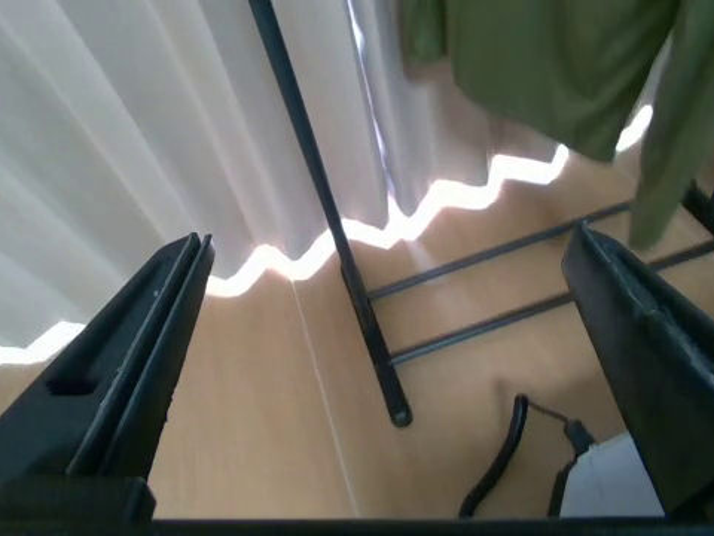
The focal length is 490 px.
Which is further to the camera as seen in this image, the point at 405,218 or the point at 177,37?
the point at 405,218

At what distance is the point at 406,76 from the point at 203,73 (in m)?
0.325

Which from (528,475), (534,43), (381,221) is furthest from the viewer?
(381,221)

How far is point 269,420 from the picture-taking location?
0.908 meters

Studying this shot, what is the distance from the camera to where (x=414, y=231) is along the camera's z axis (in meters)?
1.083

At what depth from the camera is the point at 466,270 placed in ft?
3.336

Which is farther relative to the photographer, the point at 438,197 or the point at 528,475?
the point at 438,197

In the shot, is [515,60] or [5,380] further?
[5,380]

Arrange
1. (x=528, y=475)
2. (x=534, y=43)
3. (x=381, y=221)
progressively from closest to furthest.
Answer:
(x=534, y=43) < (x=528, y=475) < (x=381, y=221)

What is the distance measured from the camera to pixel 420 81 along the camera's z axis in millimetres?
819

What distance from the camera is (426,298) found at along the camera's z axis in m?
0.998

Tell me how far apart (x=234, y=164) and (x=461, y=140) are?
445 millimetres

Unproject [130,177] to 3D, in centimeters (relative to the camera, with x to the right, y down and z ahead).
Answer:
(-38.4, -15.3, 80.6)

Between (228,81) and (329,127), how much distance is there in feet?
0.622

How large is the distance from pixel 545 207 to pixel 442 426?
533 millimetres

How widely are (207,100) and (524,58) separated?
461mm

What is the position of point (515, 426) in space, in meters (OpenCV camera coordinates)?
(0.265, 0.266, 0.813)

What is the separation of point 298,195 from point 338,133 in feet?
0.510

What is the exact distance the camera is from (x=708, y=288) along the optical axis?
90.8 centimetres

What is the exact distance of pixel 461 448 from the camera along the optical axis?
2.693 feet

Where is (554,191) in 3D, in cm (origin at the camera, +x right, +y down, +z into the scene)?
(43.9, -17.2, 108.3)

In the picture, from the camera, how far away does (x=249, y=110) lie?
761 mm

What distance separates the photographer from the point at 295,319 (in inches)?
40.20
